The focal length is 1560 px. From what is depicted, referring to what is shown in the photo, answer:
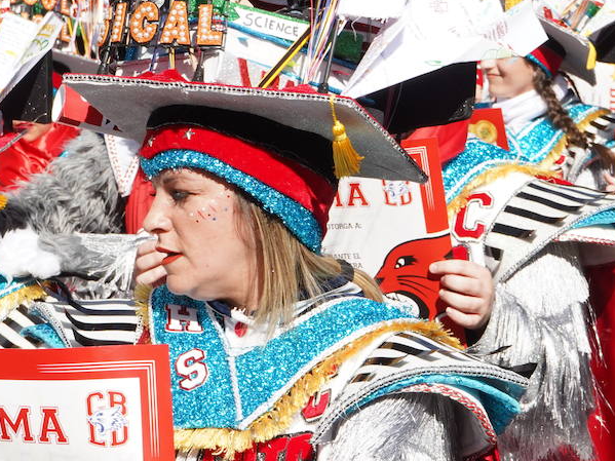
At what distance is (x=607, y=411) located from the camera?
12.9 ft

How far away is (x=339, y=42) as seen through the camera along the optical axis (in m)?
3.25

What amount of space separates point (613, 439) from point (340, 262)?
4.68 feet

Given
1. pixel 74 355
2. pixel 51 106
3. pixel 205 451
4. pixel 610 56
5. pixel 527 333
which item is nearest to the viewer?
pixel 74 355

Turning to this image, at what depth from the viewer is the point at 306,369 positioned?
8.17ft

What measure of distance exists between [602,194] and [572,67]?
1088 mm

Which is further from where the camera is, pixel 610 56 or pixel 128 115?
pixel 610 56

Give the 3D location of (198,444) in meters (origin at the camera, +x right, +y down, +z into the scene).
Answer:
(-0.17, 0.34, 2.47)

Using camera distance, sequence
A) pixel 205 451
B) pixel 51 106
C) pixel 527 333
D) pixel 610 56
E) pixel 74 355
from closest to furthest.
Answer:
pixel 74 355, pixel 205 451, pixel 527 333, pixel 51 106, pixel 610 56

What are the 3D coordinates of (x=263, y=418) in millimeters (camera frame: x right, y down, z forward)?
(-69, 296, 2460)

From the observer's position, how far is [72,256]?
149 inches

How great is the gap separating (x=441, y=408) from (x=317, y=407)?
206 millimetres

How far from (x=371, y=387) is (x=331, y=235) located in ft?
4.46

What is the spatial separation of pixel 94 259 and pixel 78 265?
0.04m

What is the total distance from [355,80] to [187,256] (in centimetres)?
56

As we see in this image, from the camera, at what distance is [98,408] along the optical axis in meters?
2.09

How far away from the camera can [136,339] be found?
2.66m

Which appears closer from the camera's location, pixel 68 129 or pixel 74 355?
pixel 74 355

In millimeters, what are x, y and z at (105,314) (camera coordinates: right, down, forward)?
(-359, 149, 2774)

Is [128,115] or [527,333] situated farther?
[527,333]

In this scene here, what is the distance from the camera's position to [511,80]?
461cm

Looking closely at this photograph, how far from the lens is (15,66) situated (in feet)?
12.0

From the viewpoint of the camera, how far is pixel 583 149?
457cm
